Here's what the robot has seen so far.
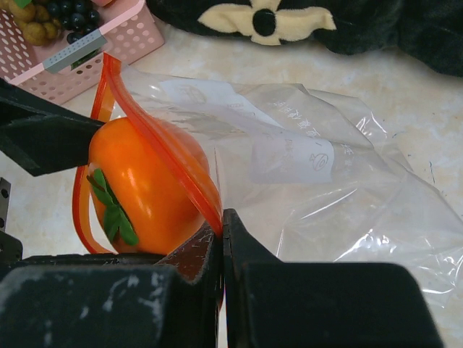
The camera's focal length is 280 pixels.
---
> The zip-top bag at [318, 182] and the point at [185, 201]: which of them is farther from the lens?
The zip-top bag at [318, 182]
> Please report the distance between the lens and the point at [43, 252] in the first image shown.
Around 381 mm
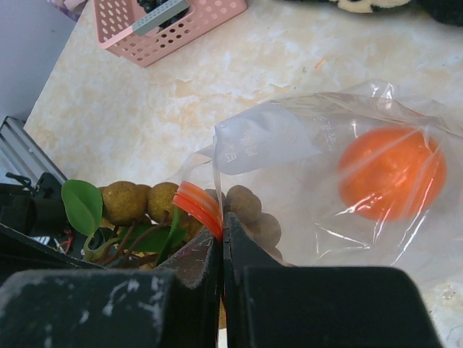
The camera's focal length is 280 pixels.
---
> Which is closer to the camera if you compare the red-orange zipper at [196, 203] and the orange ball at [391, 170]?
The red-orange zipper
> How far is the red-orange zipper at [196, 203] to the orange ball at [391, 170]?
Around 204 mm
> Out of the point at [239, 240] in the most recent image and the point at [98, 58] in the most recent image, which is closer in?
The point at [239, 240] in the most recent image
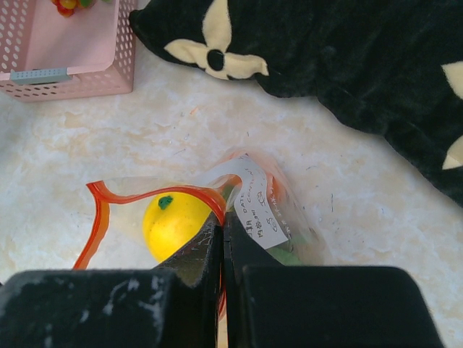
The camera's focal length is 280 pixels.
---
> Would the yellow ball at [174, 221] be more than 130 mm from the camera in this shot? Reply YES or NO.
YES
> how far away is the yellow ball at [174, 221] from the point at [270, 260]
Around 164 mm
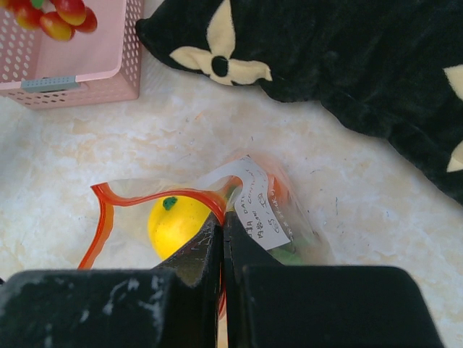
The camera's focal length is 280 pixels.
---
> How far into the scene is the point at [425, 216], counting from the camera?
Around 368 mm
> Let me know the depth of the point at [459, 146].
Around 302 mm
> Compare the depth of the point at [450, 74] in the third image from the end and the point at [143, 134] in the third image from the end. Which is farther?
The point at [143, 134] in the third image from the end
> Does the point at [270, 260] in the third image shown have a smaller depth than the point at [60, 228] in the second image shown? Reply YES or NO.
YES
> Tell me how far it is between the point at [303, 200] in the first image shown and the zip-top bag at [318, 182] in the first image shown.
Around 27 mm
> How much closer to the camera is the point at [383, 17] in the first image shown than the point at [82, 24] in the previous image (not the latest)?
218 mm
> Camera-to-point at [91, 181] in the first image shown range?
Around 141 mm
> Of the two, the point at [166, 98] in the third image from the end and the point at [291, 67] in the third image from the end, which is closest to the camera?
The point at [291, 67] in the third image from the end
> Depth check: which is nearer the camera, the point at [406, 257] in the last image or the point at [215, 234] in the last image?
The point at [215, 234] in the last image
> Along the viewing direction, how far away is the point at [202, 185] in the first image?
Around 124 mm
